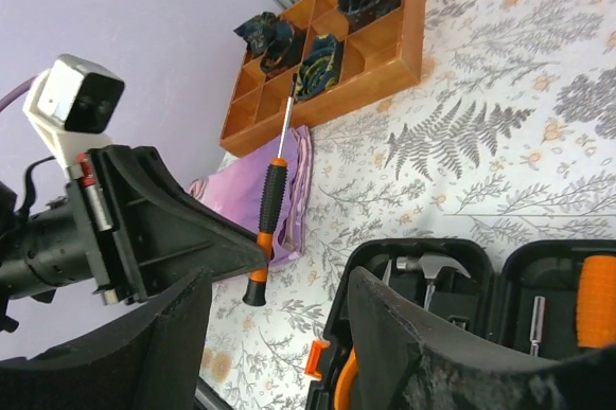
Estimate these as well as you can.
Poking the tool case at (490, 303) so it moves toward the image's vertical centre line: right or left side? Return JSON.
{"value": "right"}
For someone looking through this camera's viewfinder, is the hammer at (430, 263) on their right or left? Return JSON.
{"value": "right"}
